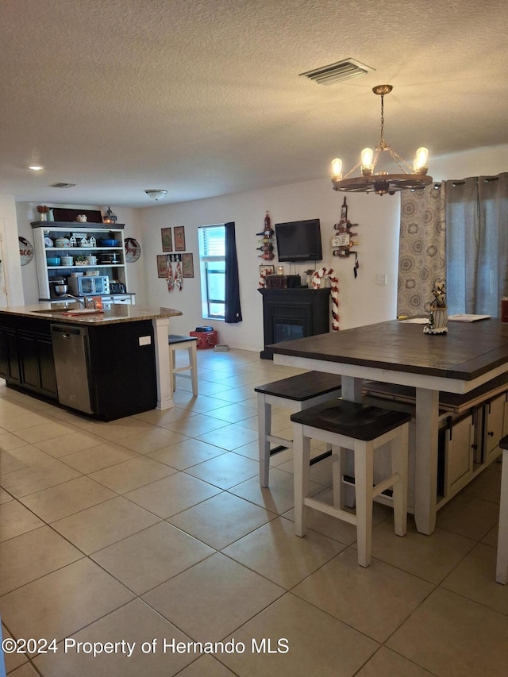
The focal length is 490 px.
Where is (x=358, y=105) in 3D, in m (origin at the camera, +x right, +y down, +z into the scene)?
(0.69, -1.54, 3.24)

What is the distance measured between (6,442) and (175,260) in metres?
5.13

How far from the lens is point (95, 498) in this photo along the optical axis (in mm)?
2832

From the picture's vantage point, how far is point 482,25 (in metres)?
2.18

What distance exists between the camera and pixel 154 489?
291 centimetres

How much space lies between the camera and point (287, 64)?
2539mm

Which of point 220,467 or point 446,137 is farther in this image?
point 446,137

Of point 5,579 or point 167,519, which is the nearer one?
point 5,579

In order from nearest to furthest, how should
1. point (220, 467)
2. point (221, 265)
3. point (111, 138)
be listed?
point (220, 467) → point (111, 138) → point (221, 265)

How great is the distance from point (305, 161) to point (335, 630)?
4.37 metres

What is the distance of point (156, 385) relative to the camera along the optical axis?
4.54 metres

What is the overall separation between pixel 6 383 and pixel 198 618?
4.69 metres

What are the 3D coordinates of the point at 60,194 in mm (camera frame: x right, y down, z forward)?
(-2687, -2009, 6820)

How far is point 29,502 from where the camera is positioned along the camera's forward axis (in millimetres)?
2799

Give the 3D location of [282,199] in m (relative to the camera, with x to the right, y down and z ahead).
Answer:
(0.38, -1.89, 6.66)

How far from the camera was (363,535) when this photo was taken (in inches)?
82.0

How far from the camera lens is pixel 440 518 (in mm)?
2492

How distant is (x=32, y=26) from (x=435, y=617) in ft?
9.36

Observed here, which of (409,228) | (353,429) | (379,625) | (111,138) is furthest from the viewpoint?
(409,228)

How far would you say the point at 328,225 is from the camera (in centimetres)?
620

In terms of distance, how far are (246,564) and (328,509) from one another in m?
0.44

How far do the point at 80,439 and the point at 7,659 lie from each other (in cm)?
222

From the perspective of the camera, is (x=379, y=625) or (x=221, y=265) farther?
(x=221, y=265)
